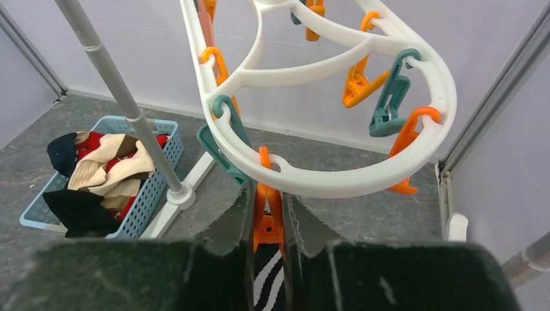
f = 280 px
(1) How big is the depth gap between the point at x=322, y=135 and the pale blue basket seen at x=152, y=188 (cm)?
Solution: 14.1 cm.
(2) what depth is the point at x=88, y=159 at
(Unit: cm)
Solution: 53.6 cm.
(3) Along the viewing direction, how far away is the point at x=470, y=135 (cm)?
Solution: 56.9 cm.
(4) Report the depth value at the point at x=35, y=161. (Unit: cm)
Solution: 72.5 cm.
